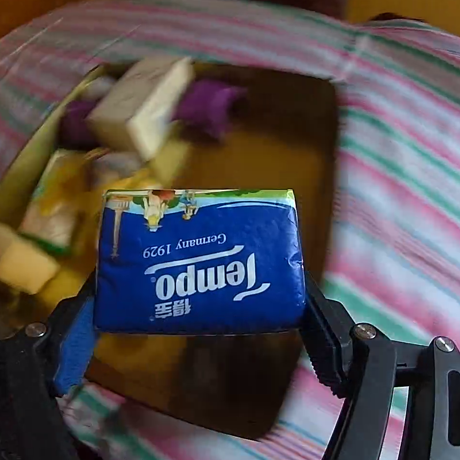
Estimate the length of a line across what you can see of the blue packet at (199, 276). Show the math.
Actual size ≈ 5.1 cm
Edges: (199, 190), (199, 334)
Size in the image = 334 - 190 = 144 px
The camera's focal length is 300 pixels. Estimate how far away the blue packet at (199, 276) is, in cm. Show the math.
Distance = focal length · actual size / size in the image = 300 · 5.1 / 144 = 10.6 cm
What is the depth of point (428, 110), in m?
0.275
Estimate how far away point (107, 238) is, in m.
0.105
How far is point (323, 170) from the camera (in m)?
0.248
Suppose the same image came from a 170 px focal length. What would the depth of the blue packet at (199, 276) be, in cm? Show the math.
Distance = focal length · actual size / size in the image = 170 · 5.1 / 144 = 6.0 cm
